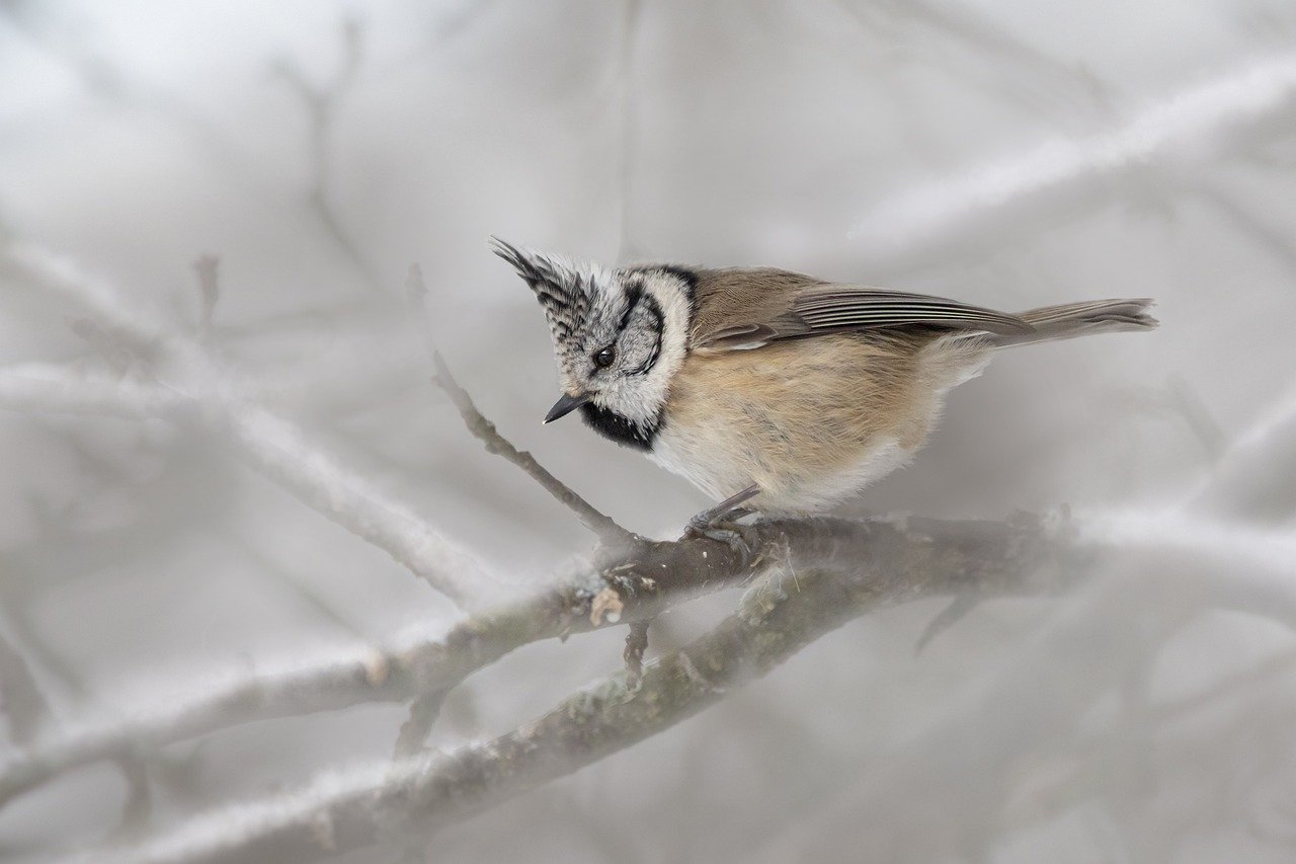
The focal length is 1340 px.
Q1. What's the z-distance of the perched bird located at (772, 368) from the camera? [m] Use a full sentence.
A1. The perched bird located at (772, 368) sits 0.249 metres from the camera.

Q2. How far from the camera would you say the spot at (341, 267) is? [m] Use a full sentence.
A2. The estimated depth of the spot at (341, 267) from the camera is 0.268 metres.

Q3. is the spot at (425, 77) further away than 0.2 metres from cam
Write 1 for yes and 0 for no.
A3. 1

Q4. How far does the spot at (837, 250) lie from the point of view of this shot? [m] Use a full sentence.
A4. The depth at the spot at (837, 250) is 0.285 metres.

Q5. How far away does the spot at (524, 37) sit from the point where this was shot? [m] Use a full sentence.
A5. The spot at (524, 37) lies at roughly 0.292 metres from the camera.

